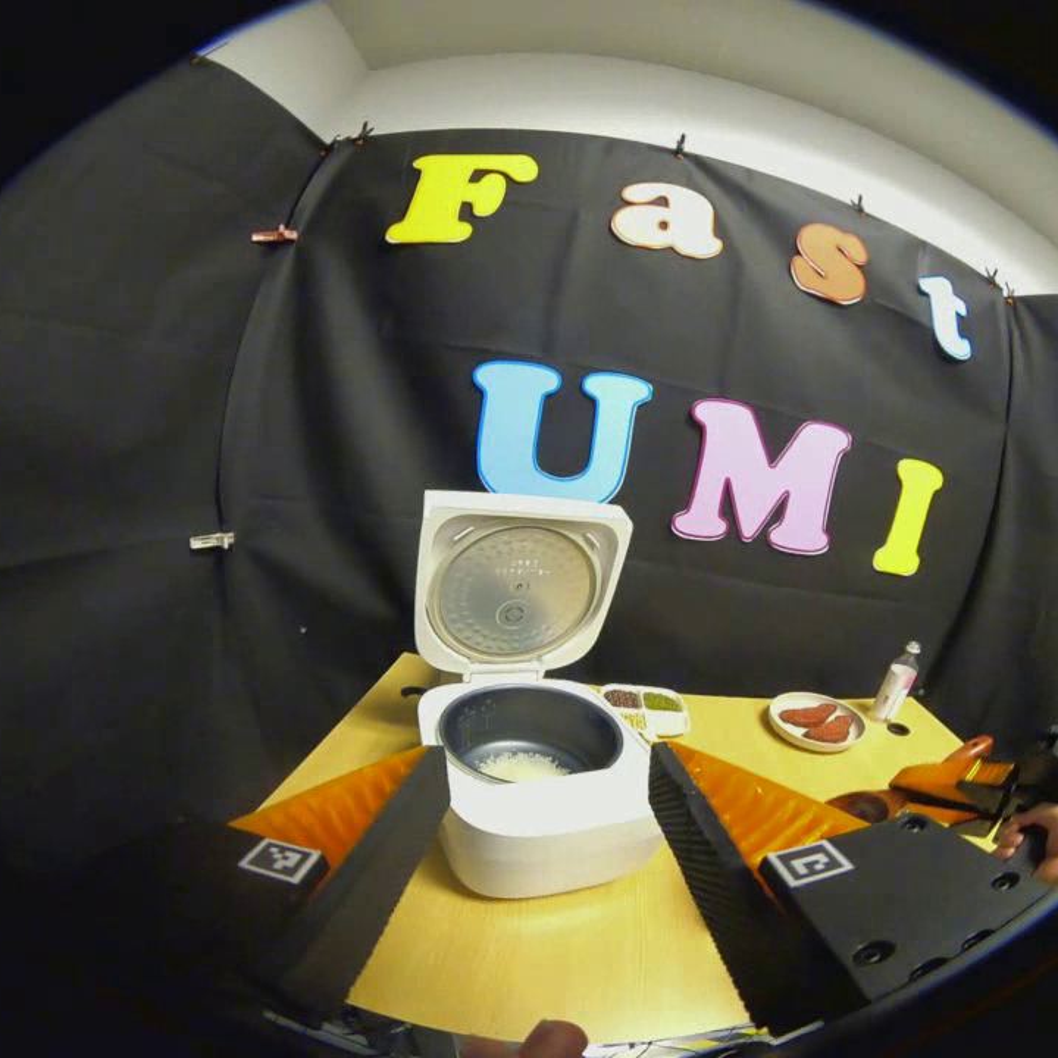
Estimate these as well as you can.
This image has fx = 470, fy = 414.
Input: What's the minimum gripper opening that fits around the lid at column 519, row 553?
Output: 229 mm.
Input: Give the 3D distance separating the lid at column 519, row 553 and the dark inner pot at column 519, row 717.
Output: 239 mm.
